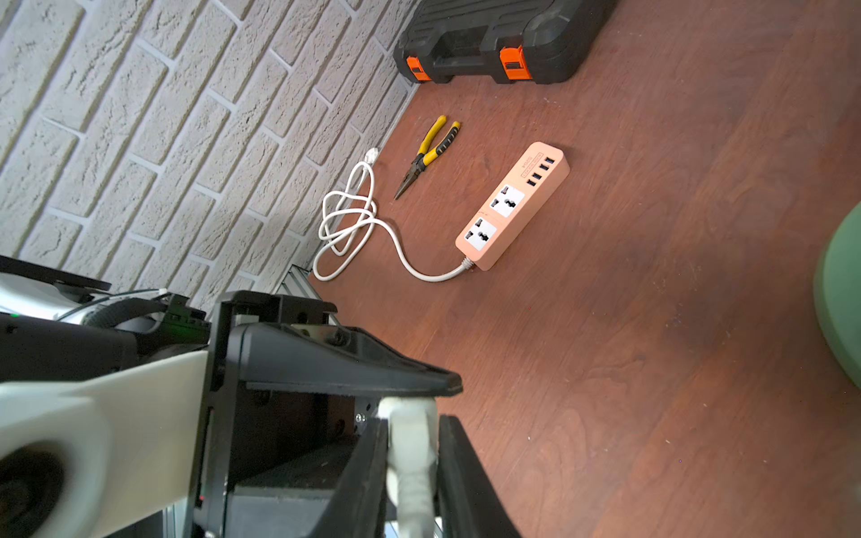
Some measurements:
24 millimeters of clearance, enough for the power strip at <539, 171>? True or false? false
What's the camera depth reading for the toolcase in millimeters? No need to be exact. Its depth is about 407 millimeters.
